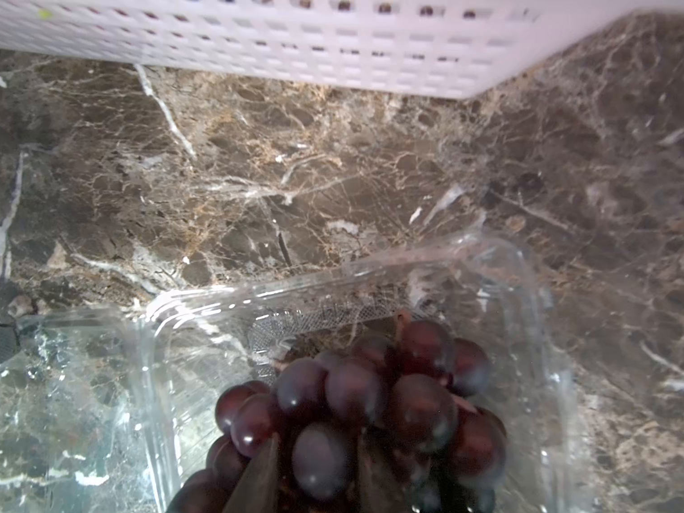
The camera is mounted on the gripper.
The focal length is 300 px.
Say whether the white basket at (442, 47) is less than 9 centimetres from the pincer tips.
No.
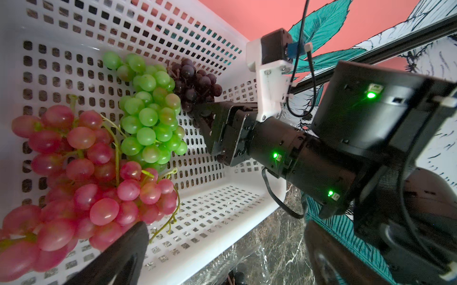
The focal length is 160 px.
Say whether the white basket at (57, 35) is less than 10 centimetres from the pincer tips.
No.
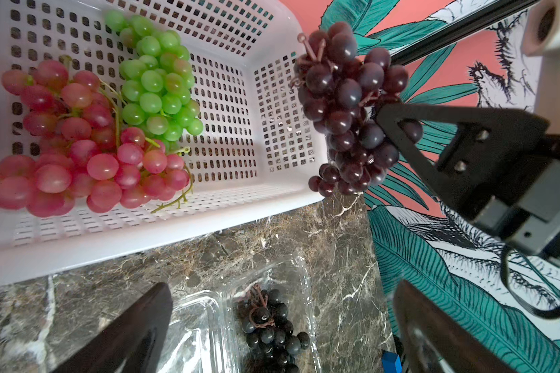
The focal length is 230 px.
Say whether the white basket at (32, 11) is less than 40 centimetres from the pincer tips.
Yes.
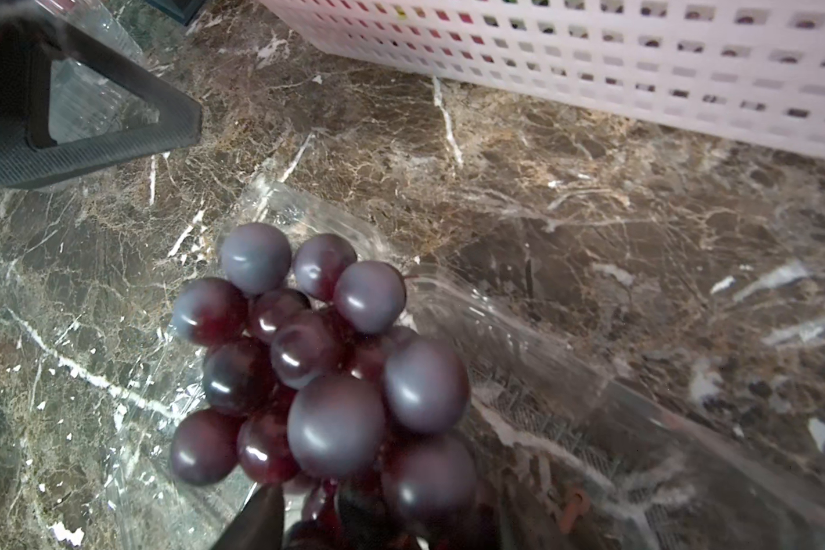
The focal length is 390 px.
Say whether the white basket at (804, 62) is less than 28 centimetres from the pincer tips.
Yes.
